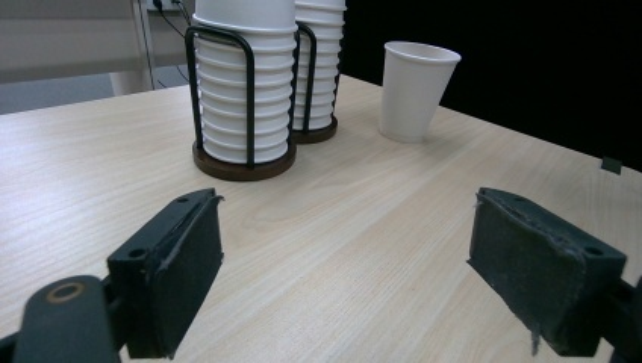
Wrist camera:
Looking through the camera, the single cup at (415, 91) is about 377mm away.
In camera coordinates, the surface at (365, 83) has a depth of 605mm.
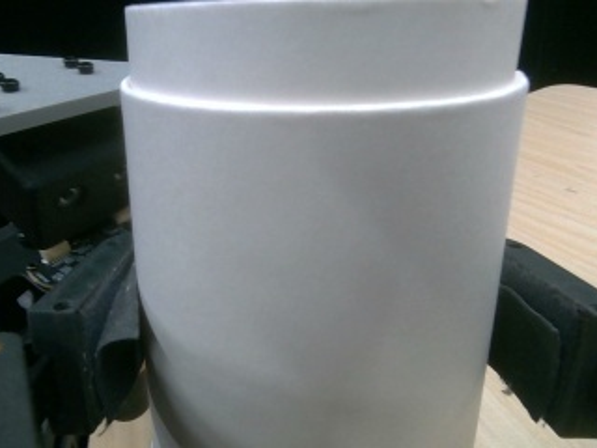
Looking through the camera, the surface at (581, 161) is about 378mm away.
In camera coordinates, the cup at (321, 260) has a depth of 50mm.
